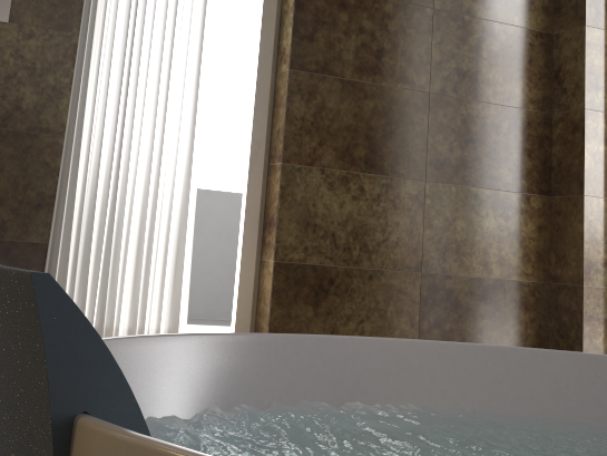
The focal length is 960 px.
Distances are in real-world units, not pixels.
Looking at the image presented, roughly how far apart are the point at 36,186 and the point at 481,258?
1806mm

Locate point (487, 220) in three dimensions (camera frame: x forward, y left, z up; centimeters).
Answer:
(402, -75, 4)

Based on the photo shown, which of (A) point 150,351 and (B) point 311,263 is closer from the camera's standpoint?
(A) point 150,351

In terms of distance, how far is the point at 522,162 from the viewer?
4102 mm

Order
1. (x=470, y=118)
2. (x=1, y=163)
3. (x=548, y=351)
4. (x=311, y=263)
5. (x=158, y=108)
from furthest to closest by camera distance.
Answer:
(x=470, y=118) > (x=311, y=263) > (x=158, y=108) > (x=1, y=163) > (x=548, y=351)

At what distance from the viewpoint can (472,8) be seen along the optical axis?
3996 millimetres

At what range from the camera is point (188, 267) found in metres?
3.44

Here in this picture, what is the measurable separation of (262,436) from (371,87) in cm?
234

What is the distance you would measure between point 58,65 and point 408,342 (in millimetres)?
1660

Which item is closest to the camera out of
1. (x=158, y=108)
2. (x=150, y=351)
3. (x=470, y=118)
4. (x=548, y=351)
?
(x=150, y=351)

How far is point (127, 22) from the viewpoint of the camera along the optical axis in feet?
10.8

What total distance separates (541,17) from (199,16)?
1.62 meters

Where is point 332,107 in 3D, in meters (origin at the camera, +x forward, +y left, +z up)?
(3.70, -0.11, 0.46)

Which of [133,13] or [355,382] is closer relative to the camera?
[355,382]

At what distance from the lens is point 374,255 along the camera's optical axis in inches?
149

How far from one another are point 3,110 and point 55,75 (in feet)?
0.68

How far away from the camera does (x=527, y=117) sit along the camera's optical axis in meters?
4.11

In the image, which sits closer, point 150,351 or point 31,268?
point 150,351

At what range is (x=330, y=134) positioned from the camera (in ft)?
12.1

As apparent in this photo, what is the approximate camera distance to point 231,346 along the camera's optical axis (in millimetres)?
1990

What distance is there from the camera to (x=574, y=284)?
402 centimetres

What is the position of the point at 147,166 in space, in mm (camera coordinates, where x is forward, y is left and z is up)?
(3333, 537, 212)

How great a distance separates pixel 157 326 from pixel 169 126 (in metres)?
0.67
